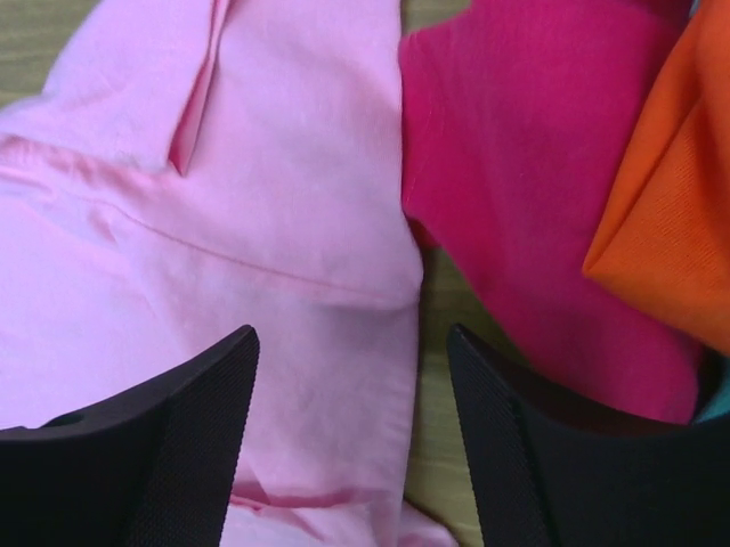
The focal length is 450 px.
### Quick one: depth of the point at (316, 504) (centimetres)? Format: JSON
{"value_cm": 19.7}

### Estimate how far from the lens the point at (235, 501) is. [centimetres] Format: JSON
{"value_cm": 20.5}

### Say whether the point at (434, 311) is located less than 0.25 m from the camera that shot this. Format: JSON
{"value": true}

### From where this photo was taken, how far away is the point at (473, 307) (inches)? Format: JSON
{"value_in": 6.6}

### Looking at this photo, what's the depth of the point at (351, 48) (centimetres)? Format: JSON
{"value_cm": 16.5}

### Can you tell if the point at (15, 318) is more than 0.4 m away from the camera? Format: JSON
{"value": false}

